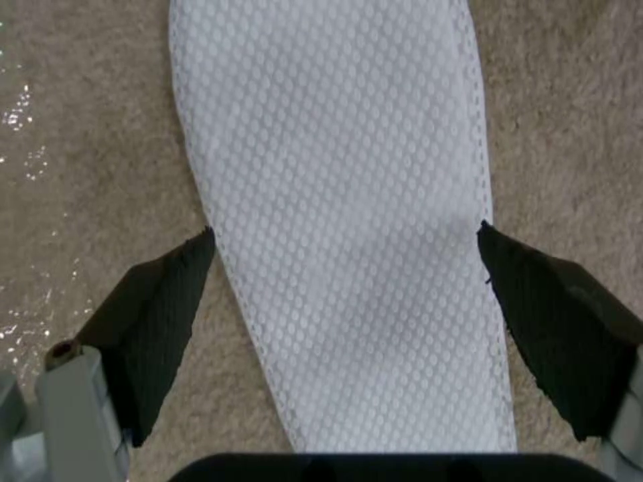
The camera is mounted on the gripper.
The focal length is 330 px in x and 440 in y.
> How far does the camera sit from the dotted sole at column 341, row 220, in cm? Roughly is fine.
~13 cm.
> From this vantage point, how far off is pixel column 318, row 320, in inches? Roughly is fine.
~5 in.
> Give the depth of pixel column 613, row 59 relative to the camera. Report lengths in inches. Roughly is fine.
~6 in.
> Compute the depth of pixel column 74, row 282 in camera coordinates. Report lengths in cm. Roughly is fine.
~13 cm.
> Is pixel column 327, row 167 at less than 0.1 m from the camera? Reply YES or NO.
NO.
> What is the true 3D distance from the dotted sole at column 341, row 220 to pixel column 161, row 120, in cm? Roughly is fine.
~8 cm.
